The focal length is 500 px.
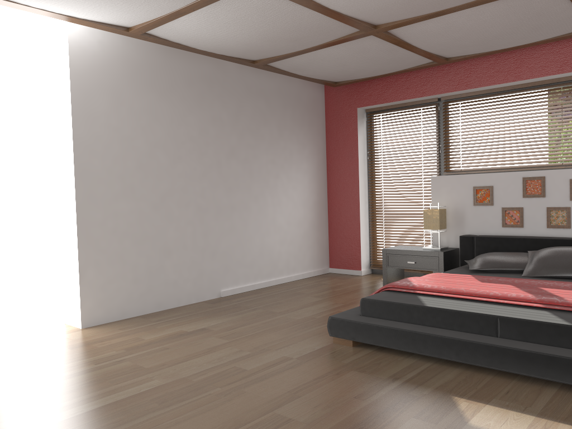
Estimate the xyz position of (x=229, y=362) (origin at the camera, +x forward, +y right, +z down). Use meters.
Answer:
(3.09, -0.35, 0.93)

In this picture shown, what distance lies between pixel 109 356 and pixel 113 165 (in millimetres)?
1692

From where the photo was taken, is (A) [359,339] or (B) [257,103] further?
(B) [257,103]

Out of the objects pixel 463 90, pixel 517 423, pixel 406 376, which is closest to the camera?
pixel 517 423

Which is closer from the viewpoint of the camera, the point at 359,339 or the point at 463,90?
the point at 359,339

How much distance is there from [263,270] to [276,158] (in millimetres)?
1309

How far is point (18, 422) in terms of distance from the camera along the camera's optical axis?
92.2 inches

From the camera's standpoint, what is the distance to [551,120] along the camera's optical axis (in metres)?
4.92

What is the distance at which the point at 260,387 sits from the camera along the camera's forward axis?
105 inches

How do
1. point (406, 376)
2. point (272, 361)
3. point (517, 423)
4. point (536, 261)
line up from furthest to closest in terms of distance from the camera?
point (536, 261) > point (272, 361) > point (406, 376) > point (517, 423)

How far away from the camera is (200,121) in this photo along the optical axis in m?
4.95

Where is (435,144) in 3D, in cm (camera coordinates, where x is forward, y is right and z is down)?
(571, 173, -81)

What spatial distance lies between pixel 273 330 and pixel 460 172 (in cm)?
299

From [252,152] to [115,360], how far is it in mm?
2910

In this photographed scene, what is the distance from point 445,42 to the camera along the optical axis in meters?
4.36

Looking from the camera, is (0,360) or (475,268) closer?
(0,360)

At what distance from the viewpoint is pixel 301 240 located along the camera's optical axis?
6.15 meters

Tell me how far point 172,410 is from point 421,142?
4.42 metres

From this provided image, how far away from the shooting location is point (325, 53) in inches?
183

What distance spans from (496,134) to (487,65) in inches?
28.5

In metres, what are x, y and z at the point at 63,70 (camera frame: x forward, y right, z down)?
(4.02, -1.80, -1.17)

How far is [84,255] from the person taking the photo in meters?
4.05

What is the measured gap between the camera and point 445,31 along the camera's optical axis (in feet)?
13.4
